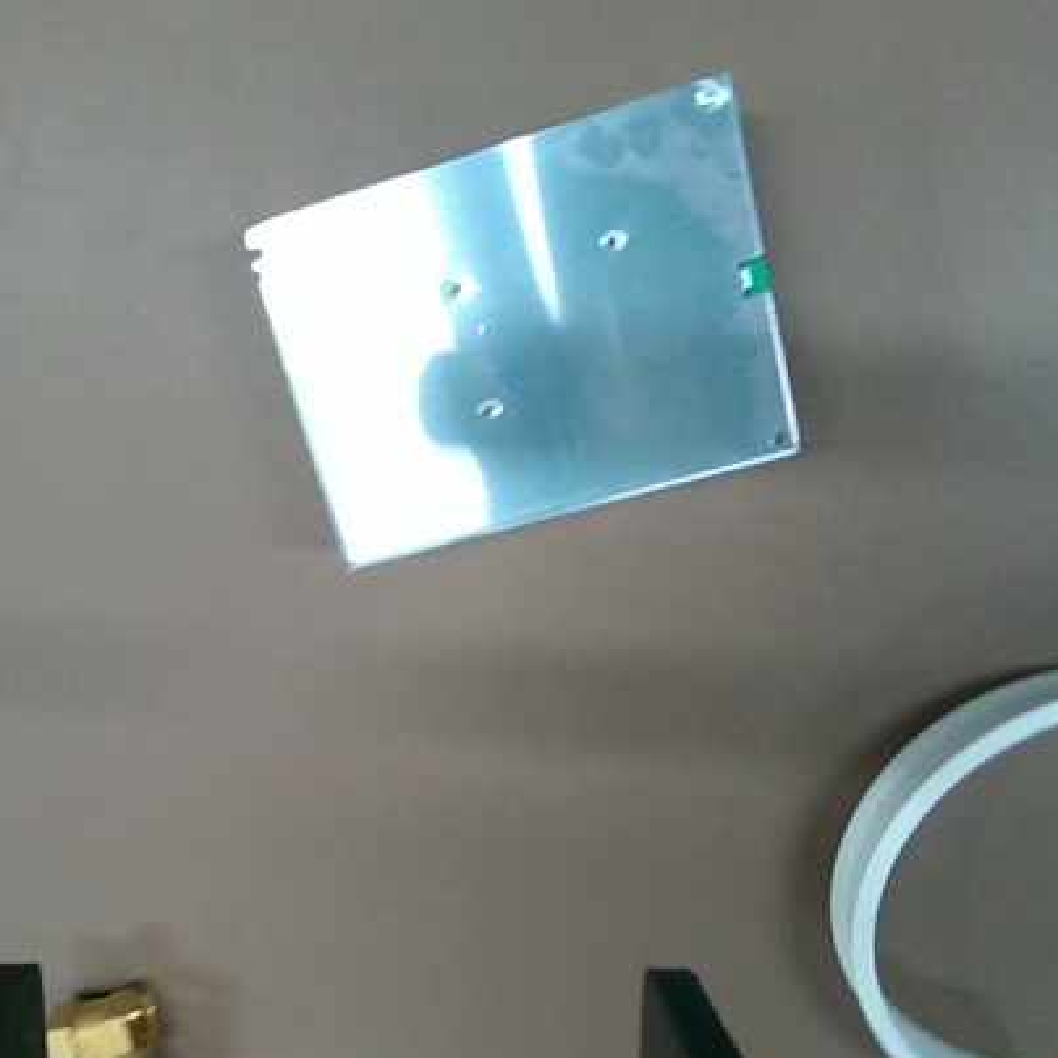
Would a person carrying the brass valve over to the silver plate @ (530, 326) have to move it toward the right or the left side of the photo?
Right.
Is the silver plate @ (530, 326) wider than a width of 5.5 centimeters?
Yes.
In the frame, which way do you look from the brass valve to find the silver plate @ (530, 326): down or up?
Up.
